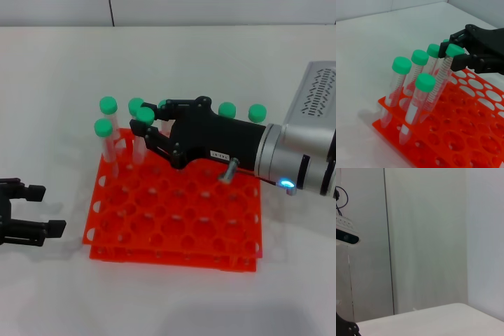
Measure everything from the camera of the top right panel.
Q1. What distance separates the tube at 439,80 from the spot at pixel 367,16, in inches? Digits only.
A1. 14.7

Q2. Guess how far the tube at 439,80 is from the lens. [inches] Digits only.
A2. 11.2

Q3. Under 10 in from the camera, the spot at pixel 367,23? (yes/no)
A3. no

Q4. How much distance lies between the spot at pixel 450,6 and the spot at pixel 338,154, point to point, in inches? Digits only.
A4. 31.2

